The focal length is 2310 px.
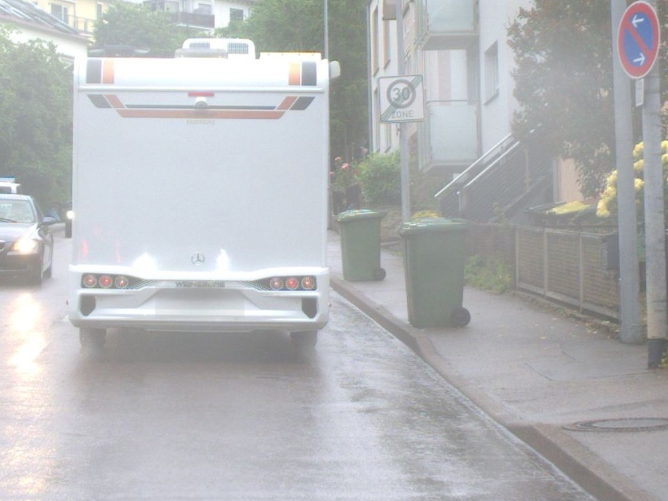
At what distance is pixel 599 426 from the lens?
13661mm

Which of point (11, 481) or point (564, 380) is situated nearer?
point (11, 481)

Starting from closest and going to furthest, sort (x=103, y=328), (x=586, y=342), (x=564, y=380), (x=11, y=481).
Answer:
(x=11, y=481) < (x=564, y=380) < (x=103, y=328) < (x=586, y=342)

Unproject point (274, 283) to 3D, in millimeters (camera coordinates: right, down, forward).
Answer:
(-496, 277, 19342)

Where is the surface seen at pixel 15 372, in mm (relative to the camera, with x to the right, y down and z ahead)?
(-2578, 982, 18676)

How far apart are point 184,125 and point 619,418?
608 centimetres

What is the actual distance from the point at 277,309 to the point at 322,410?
0.92 meters

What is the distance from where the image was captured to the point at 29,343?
22072 millimetres

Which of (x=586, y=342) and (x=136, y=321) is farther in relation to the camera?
(x=586, y=342)

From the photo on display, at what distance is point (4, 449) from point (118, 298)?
19.8 feet

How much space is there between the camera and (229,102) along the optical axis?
760 inches

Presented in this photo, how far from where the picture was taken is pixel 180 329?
1934cm

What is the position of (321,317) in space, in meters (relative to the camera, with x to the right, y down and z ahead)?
(-0.10, 0.56, 19.38)

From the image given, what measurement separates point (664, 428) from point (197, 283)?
21.6 ft

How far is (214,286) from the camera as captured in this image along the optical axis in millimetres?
19263

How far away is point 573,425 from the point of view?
1404cm

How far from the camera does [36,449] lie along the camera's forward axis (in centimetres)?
1343

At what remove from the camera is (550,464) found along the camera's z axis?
12604 mm

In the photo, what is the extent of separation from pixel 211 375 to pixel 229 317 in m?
0.51

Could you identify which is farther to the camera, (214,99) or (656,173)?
(656,173)

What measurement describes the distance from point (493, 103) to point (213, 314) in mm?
30252

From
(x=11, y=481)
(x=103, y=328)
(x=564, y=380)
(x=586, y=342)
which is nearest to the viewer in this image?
(x=11, y=481)

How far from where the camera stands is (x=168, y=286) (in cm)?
1927
